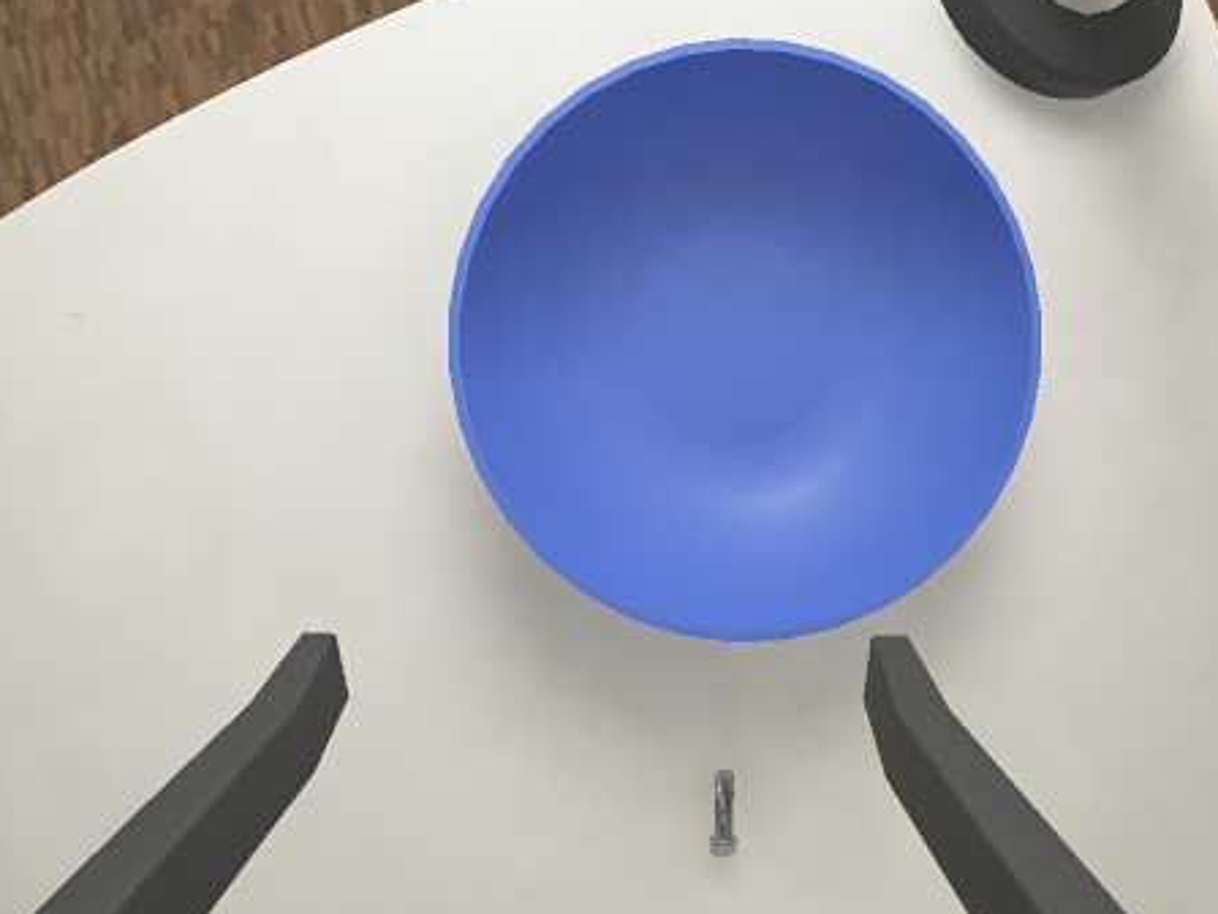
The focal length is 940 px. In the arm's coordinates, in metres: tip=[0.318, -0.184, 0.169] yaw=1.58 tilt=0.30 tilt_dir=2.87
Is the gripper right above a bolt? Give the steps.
Bolt: pixel (724, 814)
Where the gripper would land: (592, 520)
Offset right in the picture ≈ 0.040 m
Offset up in the picture ≈ -0.102 m
Picture right, in the arm's axes = (cos(yaw), sin(yaw)) = (cos(1.58), sin(1.58)) = (-0.009, 1.000)
Picture up, in the arm's axes = (-sin(yaw), cos(yaw)) = (-1.000, -0.009)
Move = offset right * picture right + offset up * picture up = 0.040 * (-0.009, 1.000) + (-0.102) * (-1.000, -0.009) = (0.102, 0.041) m
Goal = tip + move = (0.318, -0.184) + (0.102, 0.041) = (0.420, -0.143) m
Length of the move = sqrt(0.102^2 + 0.041^2) = 0.110 m
Lined up (within 0.02 m)? 0.110 >= 0.02, so no
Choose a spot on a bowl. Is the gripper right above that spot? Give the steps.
Bowl: pixel (743, 341)
Where the gripper would land: (592, 520)
Offset right in the picture ≈ 0.045 m
Offset up in the picture ≈ 0.049 m
Picture right, in the arm's axes = (cos(yaw), sin(yaw)) = (cos(1.58), sin(1.58)) = (-0.009, 1.000)
Picture up, in the arm's axes = (-sin(yaw), cos(yaw)) = (-1.000, -0.009)
Move = offset right * picture right + offset up * picture up = 0.045 * (-0.009, 1.000) + 0.049 * (-1.000, -0.009) = (-0.049, 0.045) m
Goal = tip + move = (0.318, -0.184) + (-0.049, 0.045) = (0.269, -0.139) m
Length of the move = sqrt((-0.049)^2 + 0.045^2) = 0.067 m
Lined up (within 0.02 m)? 0.067 >= 0.02, so no
